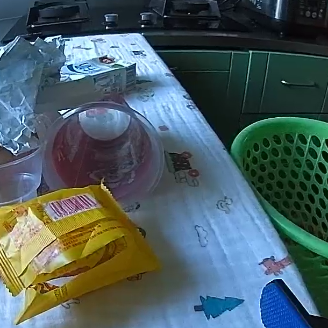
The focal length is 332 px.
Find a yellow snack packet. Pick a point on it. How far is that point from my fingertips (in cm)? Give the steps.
Where the fingertips would meet: at (125, 282), depth ~ 12.9 cm
Yellow snack packet: at (66, 244), depth ~ 17.8 cm
Forward = object depth - fingertip depth = 17.8 - 12.9 = 4.9 cm
Right of the fingertips ~ -3.2 cm
Down from the fingertips ~ -0.7 cm
Straight-line distance = sqrt(forward**2 + right**2 + down**2) = sqrt(4.9**2 + (-3.2)**2 + (-0.7)**2) = 5.9 cm
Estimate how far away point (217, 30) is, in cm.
85.9
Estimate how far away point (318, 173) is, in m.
0.451
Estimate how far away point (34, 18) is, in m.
0.921
